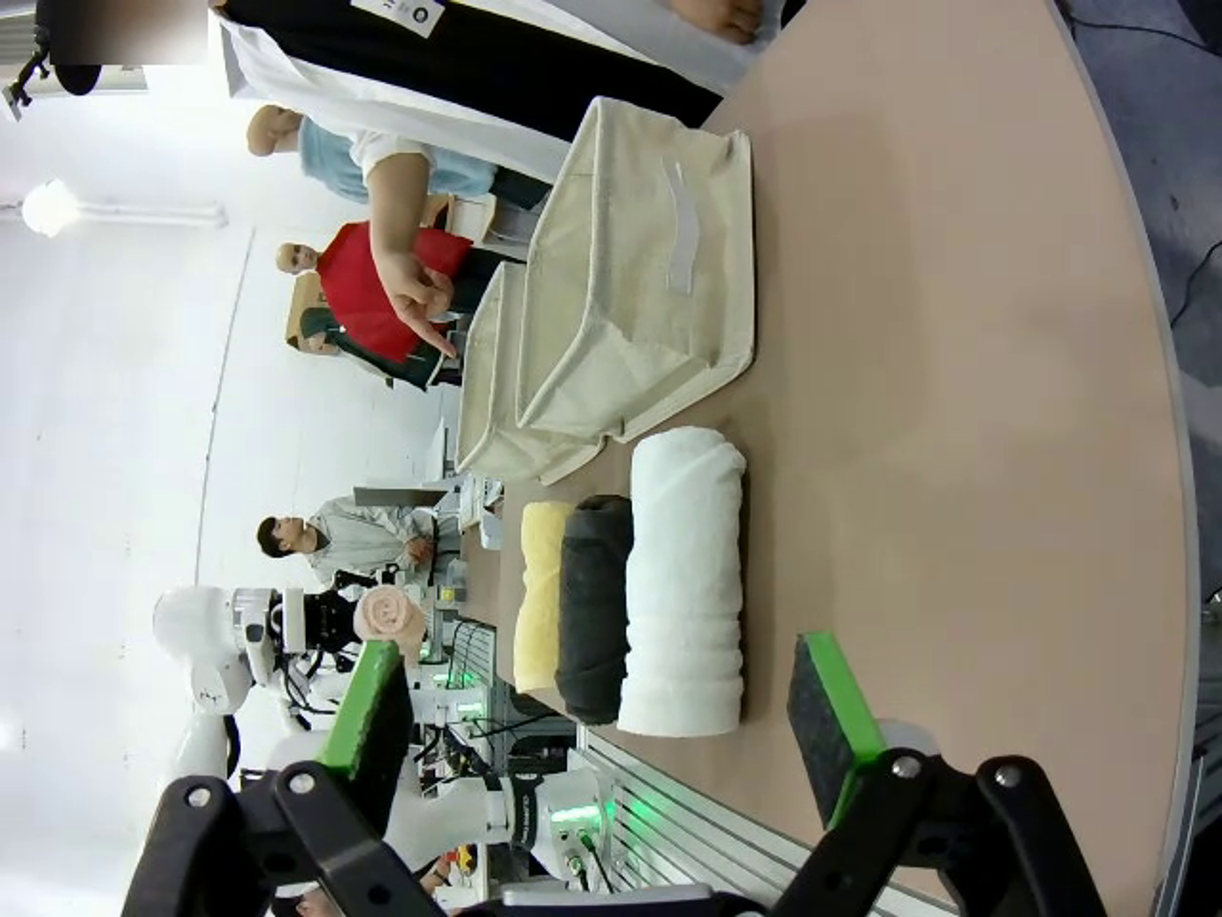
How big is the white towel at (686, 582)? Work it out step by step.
Physical span ~ 20.7 cm
Edges: (677, 738), (696, 427)
Span in the image = sqrt((696 - 677)**2 + (738 - 427)**2) = 312 px
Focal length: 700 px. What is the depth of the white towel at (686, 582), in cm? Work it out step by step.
Depth = focal length * physical span / span in the image = 700 * 20.7 / 312 = 46.4 cm
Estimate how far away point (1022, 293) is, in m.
0.275
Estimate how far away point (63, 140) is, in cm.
297.0
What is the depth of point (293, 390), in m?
4.426
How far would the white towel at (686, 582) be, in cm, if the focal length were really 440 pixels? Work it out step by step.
Depth = focal length * physical span / span in the image = 440 * 20.7 / 312 = 29.2 cm
